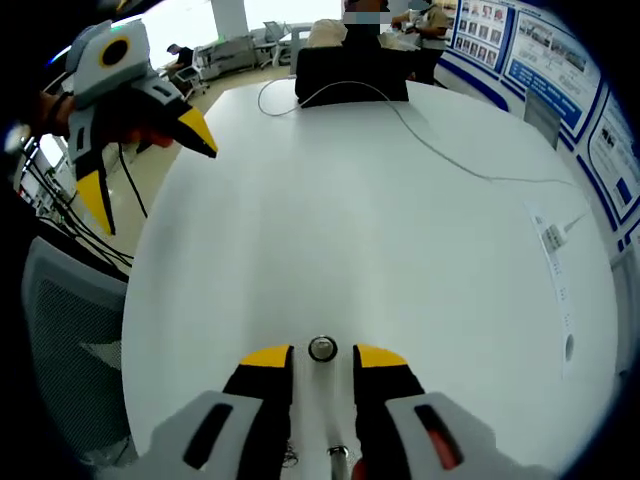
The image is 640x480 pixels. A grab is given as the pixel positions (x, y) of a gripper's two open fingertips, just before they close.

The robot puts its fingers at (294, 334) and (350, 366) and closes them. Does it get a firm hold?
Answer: Yes

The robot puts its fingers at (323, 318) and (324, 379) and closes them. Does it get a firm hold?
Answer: Yes

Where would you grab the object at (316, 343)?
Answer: [[304, 328], [343, 367]]

